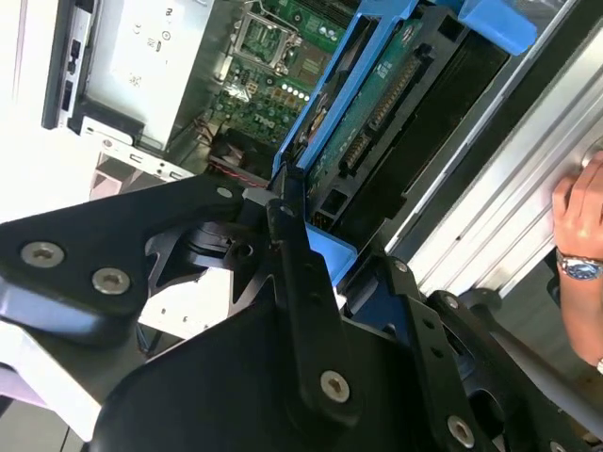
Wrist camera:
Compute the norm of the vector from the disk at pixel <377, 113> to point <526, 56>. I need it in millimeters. ~237mm
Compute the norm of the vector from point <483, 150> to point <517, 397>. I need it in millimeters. ~269mm
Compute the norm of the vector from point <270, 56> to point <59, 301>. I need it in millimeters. ~421mm
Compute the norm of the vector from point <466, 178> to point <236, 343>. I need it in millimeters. ~308mm
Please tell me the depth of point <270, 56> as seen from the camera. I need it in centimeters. ~43.0cm
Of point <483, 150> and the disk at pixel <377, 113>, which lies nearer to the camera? The disk at pixel <377, 113>
